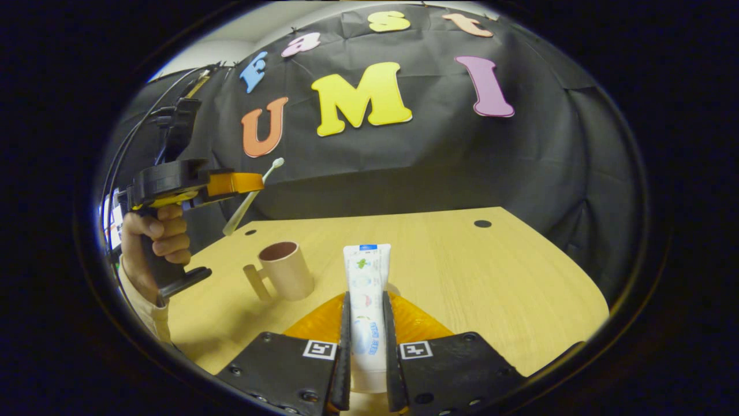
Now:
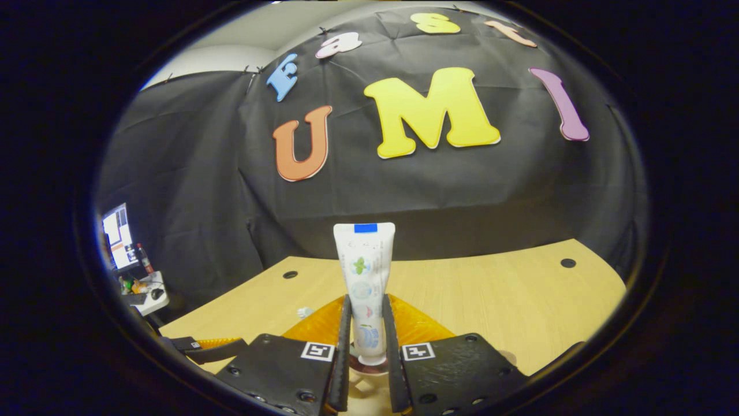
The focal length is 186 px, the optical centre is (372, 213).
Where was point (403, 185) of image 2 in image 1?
[332, 155]
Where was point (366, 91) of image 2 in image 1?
[313, 85]
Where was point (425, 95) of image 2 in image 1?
[355, 86]
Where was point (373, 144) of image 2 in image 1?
[314, 125]
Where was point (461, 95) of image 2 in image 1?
[384, 84]
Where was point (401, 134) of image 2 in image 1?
[334, 118]
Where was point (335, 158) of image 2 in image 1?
[287, 138]
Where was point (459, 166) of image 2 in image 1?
[377, 139]
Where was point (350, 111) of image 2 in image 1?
[302, 100]
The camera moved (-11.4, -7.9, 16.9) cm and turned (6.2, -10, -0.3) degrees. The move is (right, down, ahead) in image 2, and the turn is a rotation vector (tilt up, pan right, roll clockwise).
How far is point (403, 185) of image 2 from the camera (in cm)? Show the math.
Same point in image 1: (332, 155)
Lens distortion: too large to triangulate
Depth by eye ~ 50.1 cm
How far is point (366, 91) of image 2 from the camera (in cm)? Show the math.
Same point in image 1: (313, 85)
Lens distortion: too large to triangulate
Depth by eye ~ 50.2 cm
